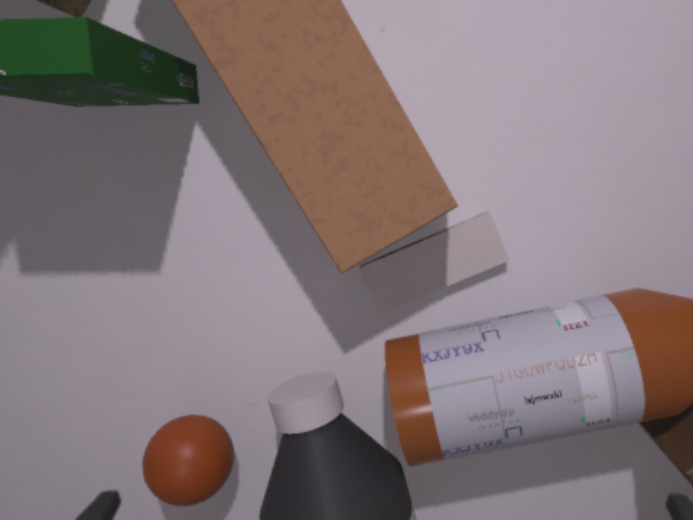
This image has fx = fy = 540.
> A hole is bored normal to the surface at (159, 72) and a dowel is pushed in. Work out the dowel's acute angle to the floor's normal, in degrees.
90
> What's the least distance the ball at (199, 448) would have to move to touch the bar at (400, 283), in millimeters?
91
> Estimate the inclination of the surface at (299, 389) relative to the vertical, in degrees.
0
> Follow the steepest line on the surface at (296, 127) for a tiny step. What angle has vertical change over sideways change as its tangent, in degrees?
0
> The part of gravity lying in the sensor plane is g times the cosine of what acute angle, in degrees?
78
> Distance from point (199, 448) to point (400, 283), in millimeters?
114
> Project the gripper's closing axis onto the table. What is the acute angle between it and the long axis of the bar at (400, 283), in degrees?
24
